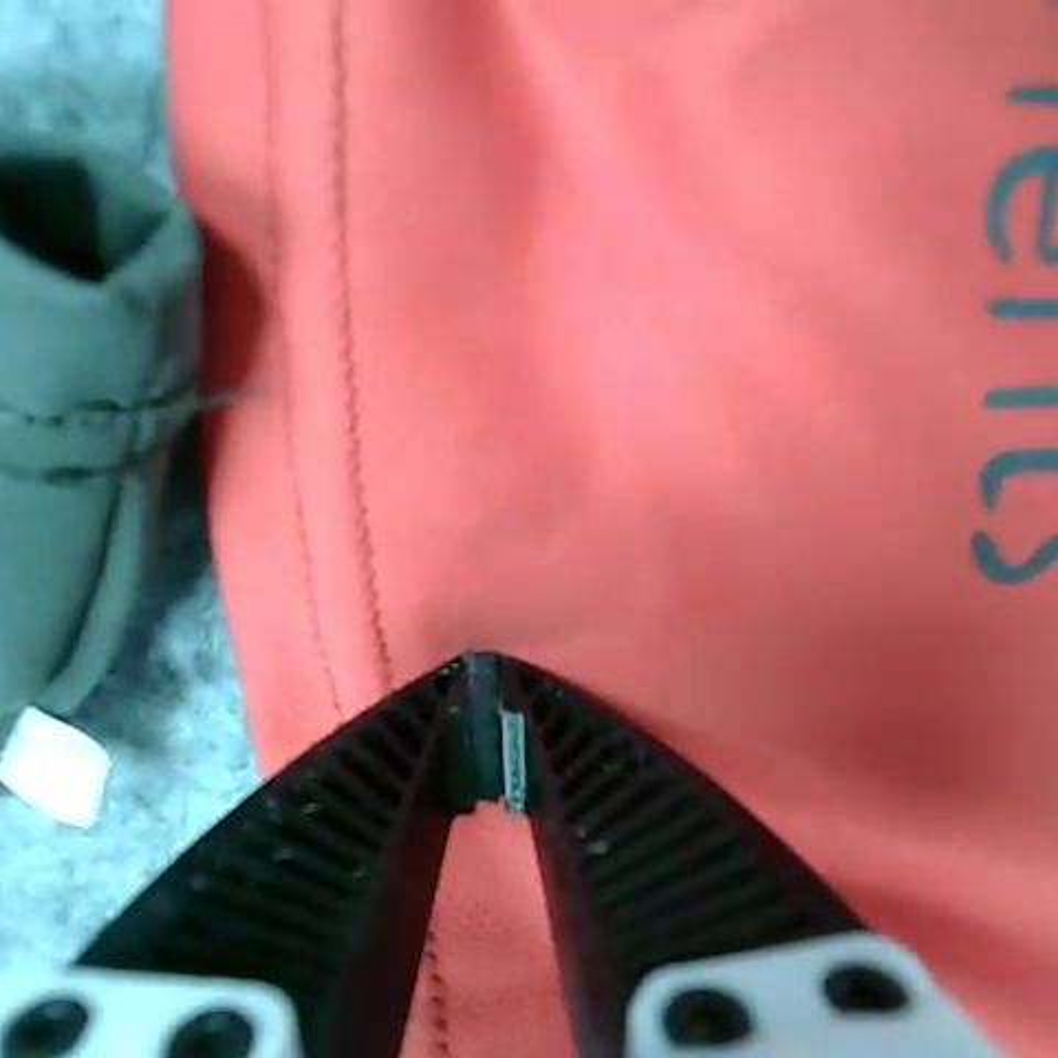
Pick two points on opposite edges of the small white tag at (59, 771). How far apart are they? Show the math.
Real span ≈ 1.3 cm
Endpoints: (7, 740), (102, 796)
Apparent span = √((102 − 7)² + (796 − 740)²) = 110 px
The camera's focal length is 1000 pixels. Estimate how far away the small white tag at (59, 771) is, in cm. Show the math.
Depth = focal length × real span / apparent span = 1000 × 1.3 / 110 = 11.8 cm
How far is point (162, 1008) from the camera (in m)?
0.073
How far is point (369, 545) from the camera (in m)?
0.113
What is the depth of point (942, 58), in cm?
9.9
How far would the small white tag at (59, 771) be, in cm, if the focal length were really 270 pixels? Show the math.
Depth = focal length × real span / apparent span = 270 × 1.3 / 110 = 3.2 cm
